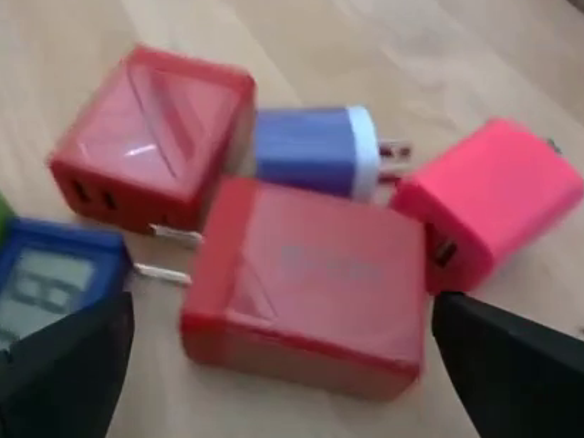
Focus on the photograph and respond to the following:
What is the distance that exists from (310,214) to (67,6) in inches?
6.82

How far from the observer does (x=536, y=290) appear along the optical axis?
5.77 inches

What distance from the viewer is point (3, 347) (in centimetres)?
10.4

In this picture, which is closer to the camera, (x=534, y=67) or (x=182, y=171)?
(x=182, y=171)

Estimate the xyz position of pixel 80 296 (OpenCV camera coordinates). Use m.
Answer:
(-0.056, 0.020, 0.114)

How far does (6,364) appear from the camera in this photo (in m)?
0.064

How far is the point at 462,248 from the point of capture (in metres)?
0.124

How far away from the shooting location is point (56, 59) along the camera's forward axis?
186 millimetres

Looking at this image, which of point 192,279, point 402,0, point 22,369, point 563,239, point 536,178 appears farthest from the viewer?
point 402,0

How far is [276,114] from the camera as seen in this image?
141 millimetres

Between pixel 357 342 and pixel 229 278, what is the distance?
3.2cm

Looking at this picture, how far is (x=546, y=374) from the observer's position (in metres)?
0.077

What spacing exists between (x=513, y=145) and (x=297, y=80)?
90mm

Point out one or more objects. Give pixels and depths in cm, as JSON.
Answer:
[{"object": "big red block", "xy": [306, 286], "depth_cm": 10.8}, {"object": "display", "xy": [34, 296], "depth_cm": 11.3}, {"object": "blue-and-white plug", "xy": [317, 150], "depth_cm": 13.4}]

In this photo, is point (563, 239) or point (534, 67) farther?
point (534, 67)

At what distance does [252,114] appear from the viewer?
15.8 cm

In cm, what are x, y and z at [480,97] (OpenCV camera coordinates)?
(7.6, -4.9, 19.7)

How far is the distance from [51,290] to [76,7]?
15.6cm
